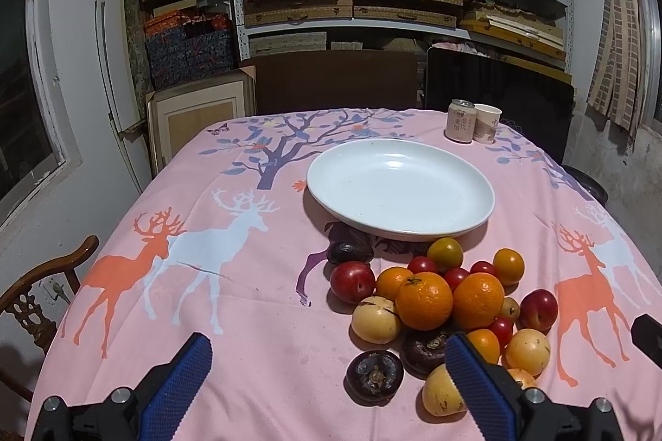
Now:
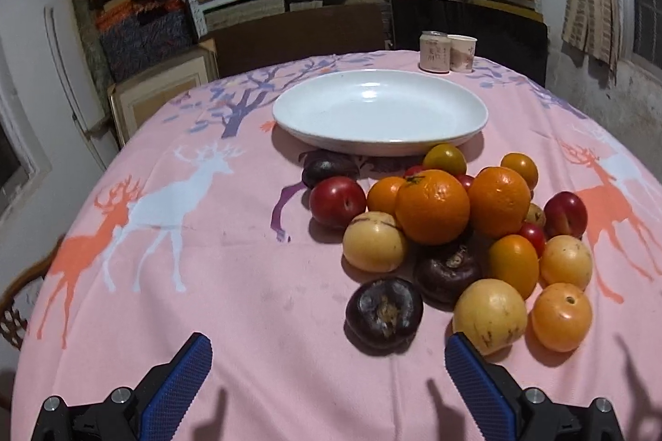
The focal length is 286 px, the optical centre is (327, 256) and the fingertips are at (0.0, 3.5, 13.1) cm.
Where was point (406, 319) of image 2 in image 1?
[389, 384]
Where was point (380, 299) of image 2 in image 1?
[372, 366]
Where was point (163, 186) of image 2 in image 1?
[202, 229]
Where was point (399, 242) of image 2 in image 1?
[394, 325]
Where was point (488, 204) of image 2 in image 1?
[467, 307]
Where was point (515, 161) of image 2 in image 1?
[506, 257]
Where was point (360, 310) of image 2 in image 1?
[357, 372]
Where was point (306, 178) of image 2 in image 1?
[330, 256]
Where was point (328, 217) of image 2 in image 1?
[343, 294]
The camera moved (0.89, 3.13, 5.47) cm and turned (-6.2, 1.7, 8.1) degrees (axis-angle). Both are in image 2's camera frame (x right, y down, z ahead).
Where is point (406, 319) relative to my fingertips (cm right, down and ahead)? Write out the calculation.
Match in image 1: (389, 384)
Lens distortion: too large to triangulate
Estimated depth ~ 13.9 cm
Right of the camera ~ 4.0 cm
Down from the camera ~ 3.2 cm
Offset = (right, down, depth) - fingertips = (4.0, 3.2, 13.9) - (0.0, 3.5, 13.1) = (4.0, -0.3, 0.8) cm
If I closed now, would that point be between the fingertips? maybe
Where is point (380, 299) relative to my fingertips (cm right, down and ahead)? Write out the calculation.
Match in image 1: (372, 366)
Lens distortion: too large to triangulate
Estimated depth ~ 14.6 cm
Right of the camera = (x - centre x) * depth / focal length = (380 - 327) * 14.6 / 286 = 2.7 cm
Down from the camera = (y - centre y) * depth / focal length = (299 - 256) * 14.6 / 286 = 2.2 cm
Offset = (right, down, depth) - fingertips = (2.7, 2.2, 14.6) - (0.0, 3.5, 13.1) = (2.7, -1.3, 1.5) cm
If I closed now, would that point be between the fingertips? no
